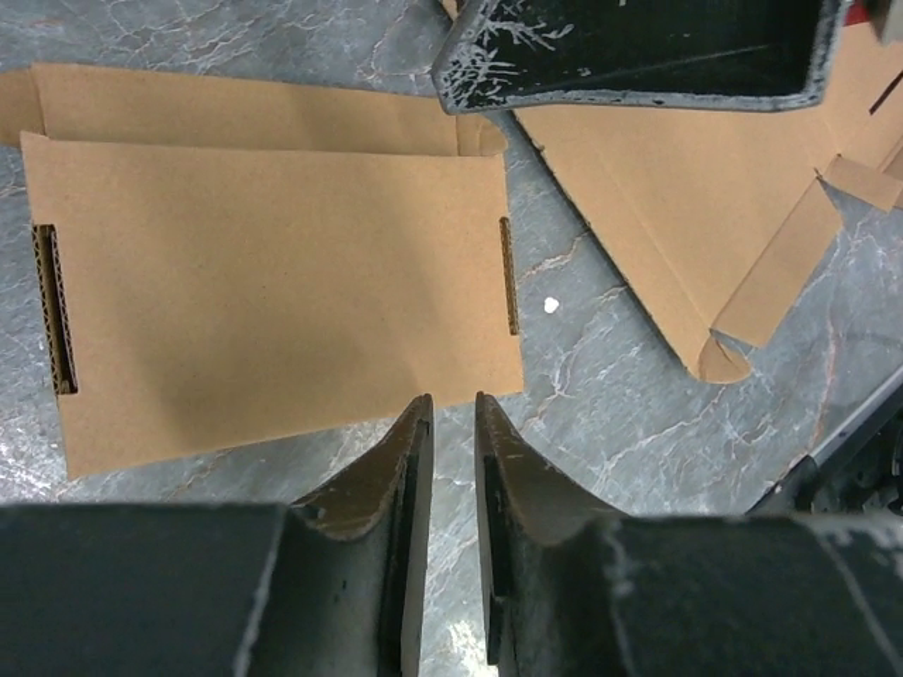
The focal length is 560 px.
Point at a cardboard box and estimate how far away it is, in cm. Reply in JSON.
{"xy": [243, 295], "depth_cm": 14.6}
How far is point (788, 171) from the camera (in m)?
0.300
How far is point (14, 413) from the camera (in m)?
0.146
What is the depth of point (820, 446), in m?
0.321
